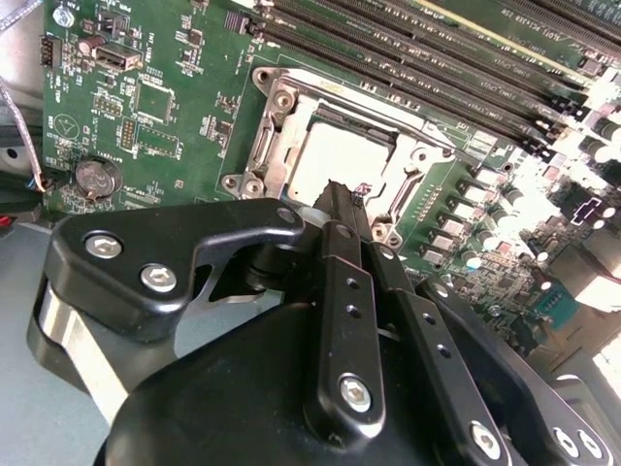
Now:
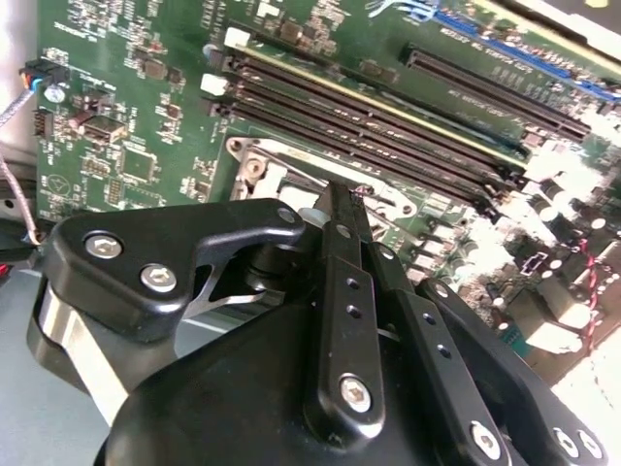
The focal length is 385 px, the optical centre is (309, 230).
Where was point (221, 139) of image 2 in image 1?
[247, 70]
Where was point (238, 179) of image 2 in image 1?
[264, 115]
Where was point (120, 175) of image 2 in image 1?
[135, 114]
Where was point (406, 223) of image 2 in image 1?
[445, 169]
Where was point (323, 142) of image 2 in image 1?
[360, 70]
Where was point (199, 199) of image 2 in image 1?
[220, 142]
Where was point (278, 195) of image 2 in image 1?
[308, 134]
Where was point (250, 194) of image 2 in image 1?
[278, 133]
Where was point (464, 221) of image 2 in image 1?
[508, 166]
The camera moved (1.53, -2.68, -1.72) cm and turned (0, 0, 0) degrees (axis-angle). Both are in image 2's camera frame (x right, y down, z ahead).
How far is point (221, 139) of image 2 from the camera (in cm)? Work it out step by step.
Same point in image 1: (247, 70)
Lens distortion: small
Corrected for the turn = (247, 70) rotated by (0, 0, 0) degrees = (247, 70)
Parallax in y = 70 − 139 = -69 px
Pixels from centre = 70 − 230 = -160 px
Depth = (focal length × move down − pixels from centre × move ahead) / parallax = (385 × (-2.68) − (-160) × (-1.72)) / (-69) = (-1031.8 − 275.2) / (-69) = -1307 / (-69) = 18.9 cm
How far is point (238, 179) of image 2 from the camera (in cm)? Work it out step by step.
Same point in image 1: (264, 115)
Lens distortion: small
Corrected for the turn = (264, 115) rotated by (0, 0, 0) degrees = (264, 115)
Parallax in y = 115 − 179 = -64 px
Pixels from centre = 115 − 230 = -115 px
Depth = (focal length × move down − pixels from centre × move ahead) / parallax = (385 × (-2.68) − (-115) × (-1.72)) / (-64) = (-1031.8 − 197.8) / (-64) = -1229.6 / (-64) = 19.2 cm
